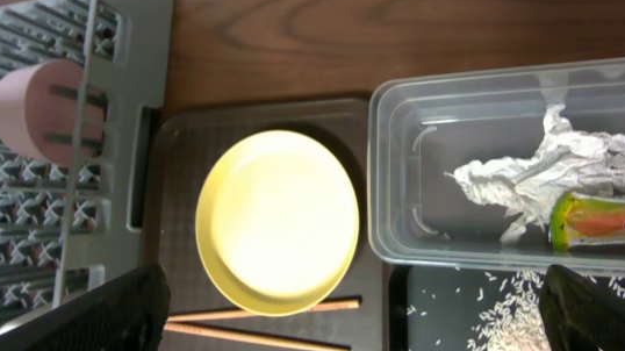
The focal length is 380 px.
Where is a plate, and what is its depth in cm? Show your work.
Position in the image: (277, 212)
Opposite edges: (277, 130), (277, 315)
Apparent span = 315 − 130 = 185 px
Actual span ≈ 18.8 cm
Depth = focal length × actual span / apparent span = 380 × 18.8 / 185 = 38.6 cm
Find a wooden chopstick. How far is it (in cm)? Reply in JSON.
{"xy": [222, 334], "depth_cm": 40.2}
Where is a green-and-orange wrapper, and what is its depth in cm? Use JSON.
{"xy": [594, 220], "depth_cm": 28.7}
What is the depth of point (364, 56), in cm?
40.2
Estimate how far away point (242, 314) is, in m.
0.399
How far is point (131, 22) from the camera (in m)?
0.440
